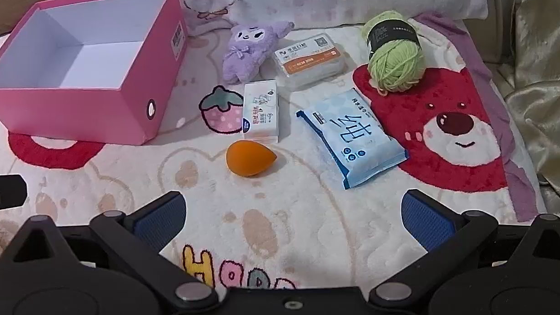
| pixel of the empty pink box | column 68, row 112 |
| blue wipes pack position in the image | column 352, row 139 |
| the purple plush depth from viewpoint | 45.3 cm. |
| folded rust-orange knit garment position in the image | No folded rust-orange knit garment in view. |
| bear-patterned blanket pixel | column 459, row 130 |
